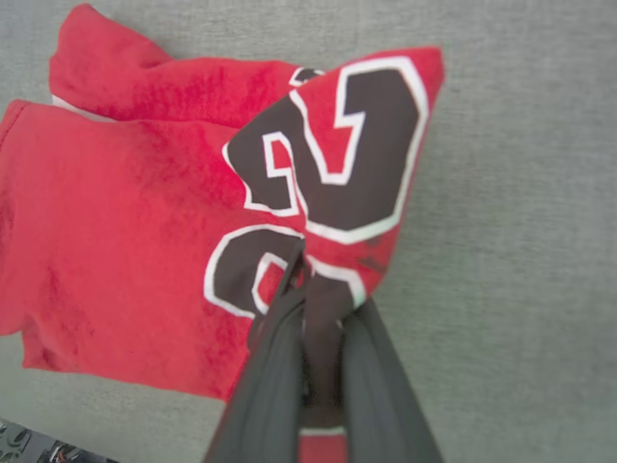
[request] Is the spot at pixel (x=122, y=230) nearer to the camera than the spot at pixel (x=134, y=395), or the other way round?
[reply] The spot at pixel (x=122, y=230).
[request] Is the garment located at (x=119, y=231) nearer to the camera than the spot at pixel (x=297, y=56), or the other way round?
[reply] The garment located at (x=119, y=231).
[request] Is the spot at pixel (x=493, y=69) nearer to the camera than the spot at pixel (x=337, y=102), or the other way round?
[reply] The spot at pixel (x=337, y=102).
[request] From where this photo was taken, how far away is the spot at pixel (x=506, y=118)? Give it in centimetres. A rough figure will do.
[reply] 13 centimetres.
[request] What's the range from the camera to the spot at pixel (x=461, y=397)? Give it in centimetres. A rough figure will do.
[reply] 14 centimetres.
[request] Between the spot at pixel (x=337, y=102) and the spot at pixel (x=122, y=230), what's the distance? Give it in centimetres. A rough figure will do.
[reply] 10 centimetres.
